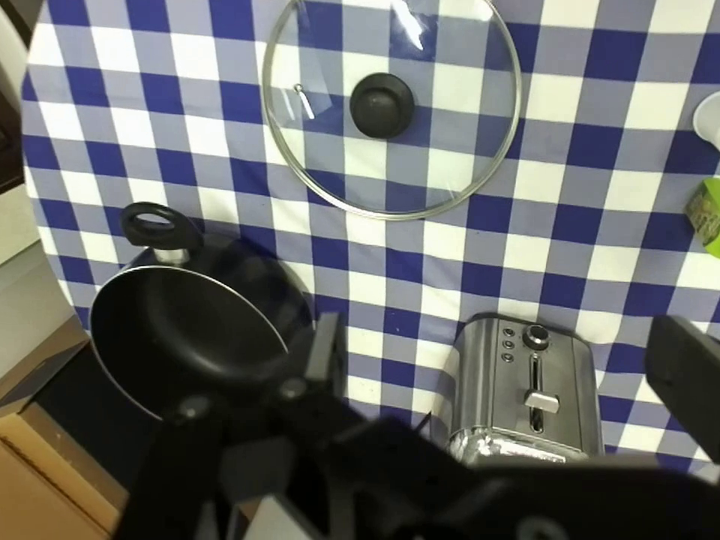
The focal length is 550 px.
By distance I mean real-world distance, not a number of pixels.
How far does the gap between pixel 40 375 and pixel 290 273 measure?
2.313ft

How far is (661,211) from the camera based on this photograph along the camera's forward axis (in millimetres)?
523

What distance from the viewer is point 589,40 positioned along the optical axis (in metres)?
0.464

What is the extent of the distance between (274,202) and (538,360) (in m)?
0.335

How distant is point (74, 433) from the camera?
40.36 inches

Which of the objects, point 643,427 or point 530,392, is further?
point 643,427

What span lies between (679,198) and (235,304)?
517mm

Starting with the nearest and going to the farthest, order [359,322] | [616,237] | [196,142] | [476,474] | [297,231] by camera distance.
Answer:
[476,474]
[616,237]
[196,142]
[297,231]
[359,322]

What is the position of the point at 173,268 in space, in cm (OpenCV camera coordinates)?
(-18.9, -0.2, 57.3)

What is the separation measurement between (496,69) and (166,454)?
479mm

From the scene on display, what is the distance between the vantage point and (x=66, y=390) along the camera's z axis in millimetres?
1055

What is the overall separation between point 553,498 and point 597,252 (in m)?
0.526

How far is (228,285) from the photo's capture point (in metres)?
0.575

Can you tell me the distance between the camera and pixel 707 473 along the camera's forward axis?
2.220ft

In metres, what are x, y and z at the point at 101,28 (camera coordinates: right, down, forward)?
(-0.255, -0.240, 0.562)

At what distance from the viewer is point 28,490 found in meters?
0.997

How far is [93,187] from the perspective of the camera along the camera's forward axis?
671mm

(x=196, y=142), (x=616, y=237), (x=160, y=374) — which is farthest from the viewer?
(x=160, y=374)

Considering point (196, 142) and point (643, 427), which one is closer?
point (196, 142)

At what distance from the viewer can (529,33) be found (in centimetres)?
47.4

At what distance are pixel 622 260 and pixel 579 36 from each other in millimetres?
230

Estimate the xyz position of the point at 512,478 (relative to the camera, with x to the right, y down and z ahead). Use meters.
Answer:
(0.025, 0.035, 0.089)
